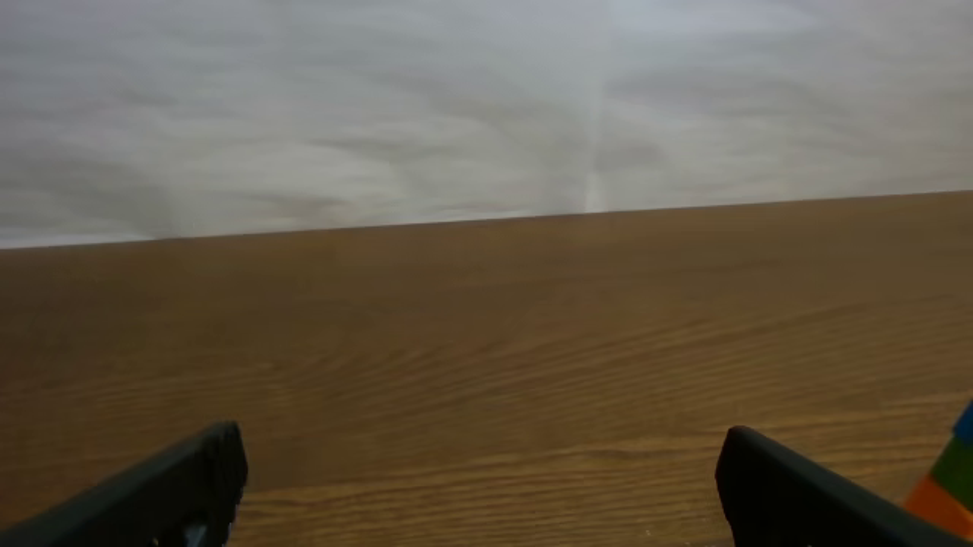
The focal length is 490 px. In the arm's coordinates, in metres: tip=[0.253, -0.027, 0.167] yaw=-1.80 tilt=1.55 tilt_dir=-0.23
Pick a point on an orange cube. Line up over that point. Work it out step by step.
Orange cube: pixel (937, 505)
Spot straight below the gripper: below the picture
Offset right in the picture ≈ 0.204 m
Offset up in the picture ≈ 0.090 m
Picture right, in the arm's axes = (cos(yaw), sin(yaw)) = (cos(-1.80), sin(-1.80)) = (-0.227, -0.974)
Picture up, in the arm's axes = (-sin(yaw), cos(yaw)) = (0.974, -0.227)
Move = offset right × picture right + offset up × picture up = 0.204 × (-0.227, -0.974) + 0.090 × (0.974, -0.227) = (0.041, -0.219) m
New position = tip + move = (0.253, -0.027) + (0.041, -0.219) = (0.294, -0.246) m
Length of the move = √(0.041² + (-0.219)²) = 0.223 m
Already lined up (within 0.02 m)? 0.223 ≥ 0.02, so no
